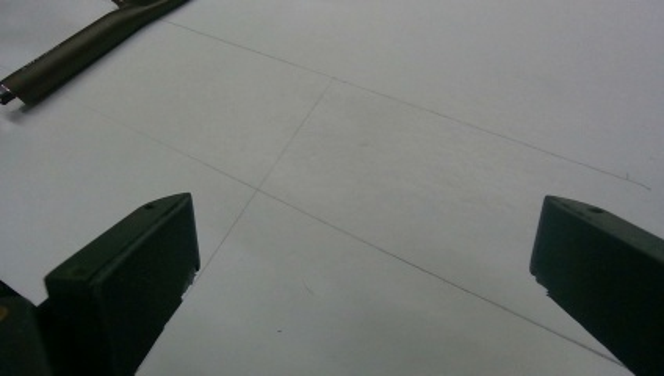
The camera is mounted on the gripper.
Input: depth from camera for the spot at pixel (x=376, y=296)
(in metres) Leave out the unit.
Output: 0.165
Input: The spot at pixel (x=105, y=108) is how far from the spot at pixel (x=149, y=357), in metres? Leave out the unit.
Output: 0.169
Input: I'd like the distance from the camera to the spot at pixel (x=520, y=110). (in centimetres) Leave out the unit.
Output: 20.5
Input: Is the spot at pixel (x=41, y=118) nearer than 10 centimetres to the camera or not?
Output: Nope
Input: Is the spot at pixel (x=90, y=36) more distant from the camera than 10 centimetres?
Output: Yep
